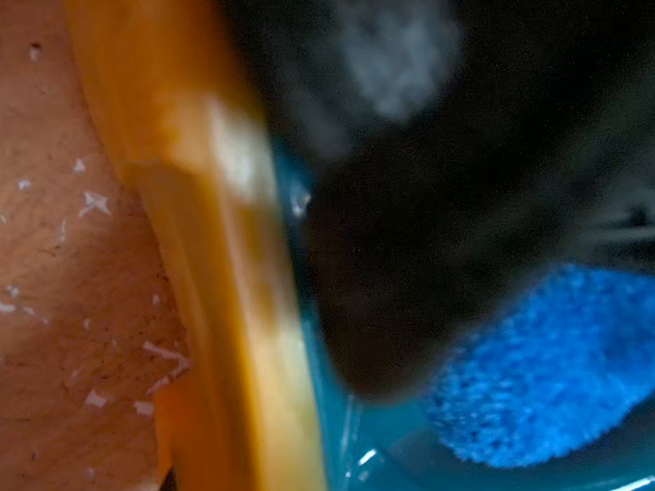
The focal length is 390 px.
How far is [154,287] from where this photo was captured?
0.107m

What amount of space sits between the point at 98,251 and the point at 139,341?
27 mm

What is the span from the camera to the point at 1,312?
0.282 feet

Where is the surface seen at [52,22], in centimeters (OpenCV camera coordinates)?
(-7.3, -5.6, 9.3)

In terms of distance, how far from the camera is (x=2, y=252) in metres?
0.086

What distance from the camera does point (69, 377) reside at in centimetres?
9.5

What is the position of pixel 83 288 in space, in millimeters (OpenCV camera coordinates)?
(-68, 11, 97)

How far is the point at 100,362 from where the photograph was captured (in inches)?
3.90

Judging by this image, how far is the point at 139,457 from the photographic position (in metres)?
0.105

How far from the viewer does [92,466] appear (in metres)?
0.097

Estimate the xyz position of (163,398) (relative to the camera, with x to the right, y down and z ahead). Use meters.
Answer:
(-0.048, 0.042, 0.105)

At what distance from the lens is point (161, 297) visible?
10.8 centimetres

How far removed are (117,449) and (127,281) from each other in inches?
1.85

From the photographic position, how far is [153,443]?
0.350ft
